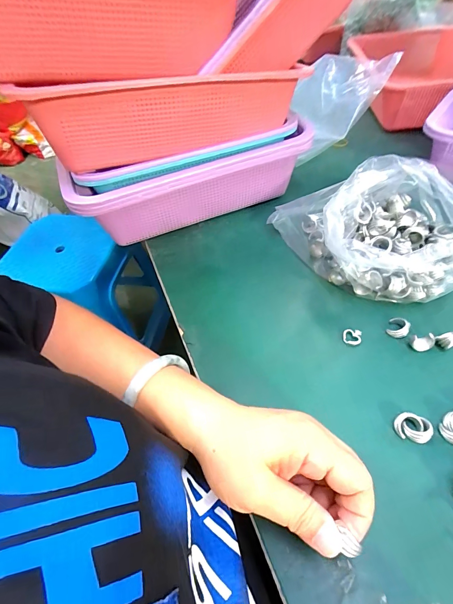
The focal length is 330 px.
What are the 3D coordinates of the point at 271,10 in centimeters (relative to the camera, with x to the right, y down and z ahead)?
(4.2, -27.3, 30.6)

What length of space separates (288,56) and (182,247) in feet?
0.81

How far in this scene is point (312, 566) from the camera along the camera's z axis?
20.5cm

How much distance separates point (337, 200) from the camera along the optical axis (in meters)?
0.33

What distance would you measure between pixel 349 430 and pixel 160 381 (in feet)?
0.49

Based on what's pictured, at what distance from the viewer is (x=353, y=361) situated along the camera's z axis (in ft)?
0.96

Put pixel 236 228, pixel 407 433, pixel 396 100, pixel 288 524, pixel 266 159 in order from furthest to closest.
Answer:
pixel 396 100
pixel 236 228
pixel 266 159
pixel 407 433
pixel 288 524

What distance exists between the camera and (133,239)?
40.9 centimetres

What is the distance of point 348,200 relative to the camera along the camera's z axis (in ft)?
1.12

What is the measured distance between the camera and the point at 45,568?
0.333 feet

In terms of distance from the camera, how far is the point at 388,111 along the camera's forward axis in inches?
21.33

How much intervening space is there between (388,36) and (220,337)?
762 millimetres

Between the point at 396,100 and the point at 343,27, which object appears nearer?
the point at 396,100

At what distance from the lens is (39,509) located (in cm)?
11.0

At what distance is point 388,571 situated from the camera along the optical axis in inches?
7.84

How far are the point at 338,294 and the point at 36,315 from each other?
280mm

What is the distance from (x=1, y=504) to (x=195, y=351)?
217mm

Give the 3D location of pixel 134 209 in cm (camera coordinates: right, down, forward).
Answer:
(-10.1, -10.1, 35.9)

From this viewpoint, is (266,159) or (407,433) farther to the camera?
(266,159)

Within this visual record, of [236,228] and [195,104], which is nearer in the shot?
[195,104]

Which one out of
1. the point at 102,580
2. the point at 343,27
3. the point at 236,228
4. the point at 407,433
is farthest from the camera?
the point at 343,27

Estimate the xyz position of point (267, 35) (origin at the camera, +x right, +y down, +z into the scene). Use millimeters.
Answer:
(41, -264, 324)

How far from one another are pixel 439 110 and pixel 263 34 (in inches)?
10.71
